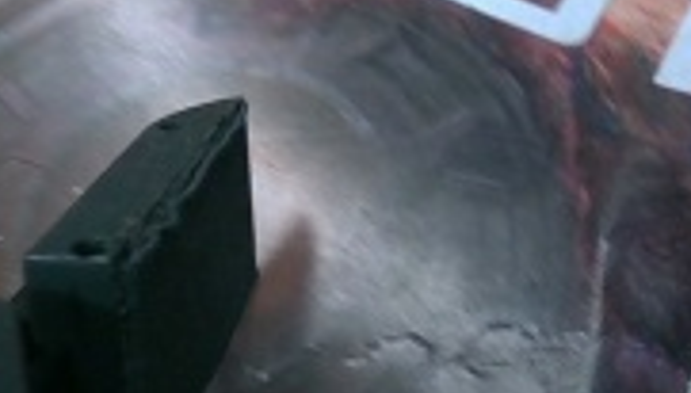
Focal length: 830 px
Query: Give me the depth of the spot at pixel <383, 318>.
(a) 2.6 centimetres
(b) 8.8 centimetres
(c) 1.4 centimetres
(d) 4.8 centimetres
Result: b
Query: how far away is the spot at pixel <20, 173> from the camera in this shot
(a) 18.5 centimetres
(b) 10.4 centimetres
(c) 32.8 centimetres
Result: b
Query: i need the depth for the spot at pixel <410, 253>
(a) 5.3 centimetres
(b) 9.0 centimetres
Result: b
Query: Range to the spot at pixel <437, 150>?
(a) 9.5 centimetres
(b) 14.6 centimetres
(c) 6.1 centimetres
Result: a
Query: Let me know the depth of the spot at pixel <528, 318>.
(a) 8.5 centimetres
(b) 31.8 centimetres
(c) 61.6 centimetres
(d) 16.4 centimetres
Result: a
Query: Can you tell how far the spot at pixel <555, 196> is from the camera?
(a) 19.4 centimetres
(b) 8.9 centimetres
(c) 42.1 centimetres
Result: b
